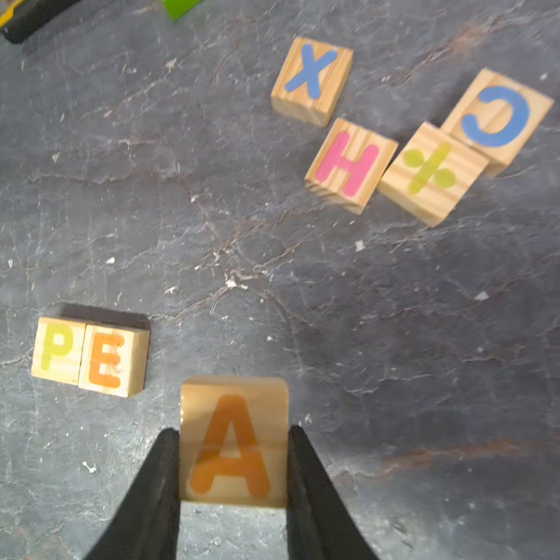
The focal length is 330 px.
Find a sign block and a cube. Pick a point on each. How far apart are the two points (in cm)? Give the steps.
Sign block: at (435, 169), depth ≈ 13.8 cm
Cube: at (315, 70), depth ≈ 15.6 cm
Offset in the image plane ≈ 6.8 cm
Depth offset = 15.6 - 13.8 = 1.8 cm
Straight-line distance = √(offset in the image plane² + depth offset²) = √(6.8² + 1.8²) = 7.0 cm
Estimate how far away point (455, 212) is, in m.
0.147
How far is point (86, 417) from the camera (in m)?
0.179
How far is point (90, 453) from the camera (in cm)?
17.5
